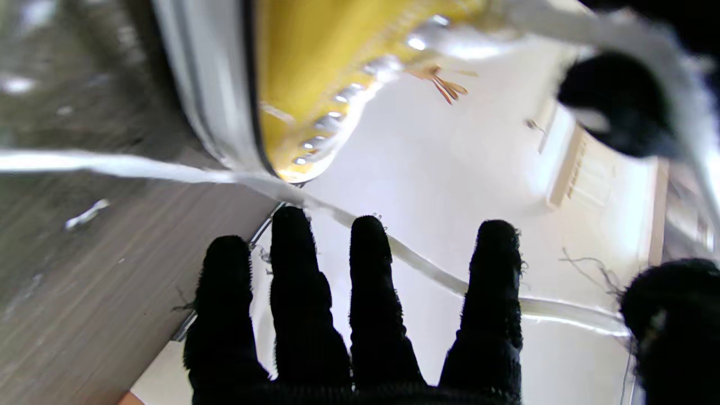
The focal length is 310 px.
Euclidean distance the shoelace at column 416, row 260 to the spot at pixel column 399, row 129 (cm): 20.6
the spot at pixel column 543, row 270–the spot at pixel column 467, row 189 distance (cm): 16.4
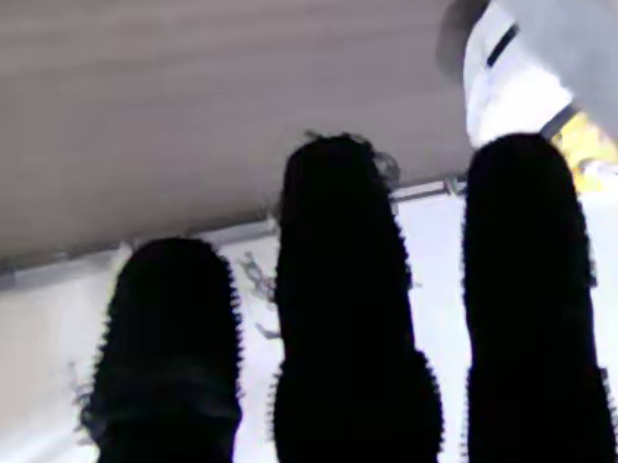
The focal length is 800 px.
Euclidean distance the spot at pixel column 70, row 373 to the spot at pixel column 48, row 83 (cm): 24.8
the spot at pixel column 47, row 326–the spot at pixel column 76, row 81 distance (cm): 24.7
